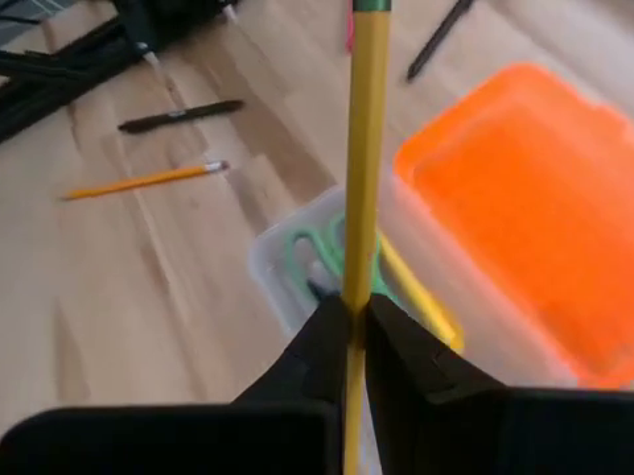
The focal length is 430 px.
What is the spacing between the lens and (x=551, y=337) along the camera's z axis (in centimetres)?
28.5

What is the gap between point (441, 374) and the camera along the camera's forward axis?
6.4 centimetres

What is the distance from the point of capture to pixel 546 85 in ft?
1.056

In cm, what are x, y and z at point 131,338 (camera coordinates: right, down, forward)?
(-15.8, 8.6, 36.0)

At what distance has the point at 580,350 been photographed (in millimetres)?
277

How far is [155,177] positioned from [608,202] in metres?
0.390

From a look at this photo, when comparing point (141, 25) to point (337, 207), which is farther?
point (141, 25)

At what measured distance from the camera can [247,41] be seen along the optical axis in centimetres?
48.1

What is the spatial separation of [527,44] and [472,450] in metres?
0.439

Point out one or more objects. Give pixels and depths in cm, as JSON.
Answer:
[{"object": "yellow pencil", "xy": [365, 158], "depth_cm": 9.0}]

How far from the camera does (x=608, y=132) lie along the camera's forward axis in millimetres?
300

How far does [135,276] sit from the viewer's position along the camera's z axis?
0.385 metres

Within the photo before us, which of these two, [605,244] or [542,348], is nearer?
[542,348]

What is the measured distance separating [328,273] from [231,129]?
19.8 centimetres

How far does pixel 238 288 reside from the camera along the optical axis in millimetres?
357

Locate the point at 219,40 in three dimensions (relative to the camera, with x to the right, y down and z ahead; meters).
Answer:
(-0.113, -0.229, 0.492)

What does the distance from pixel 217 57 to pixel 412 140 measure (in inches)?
10.47
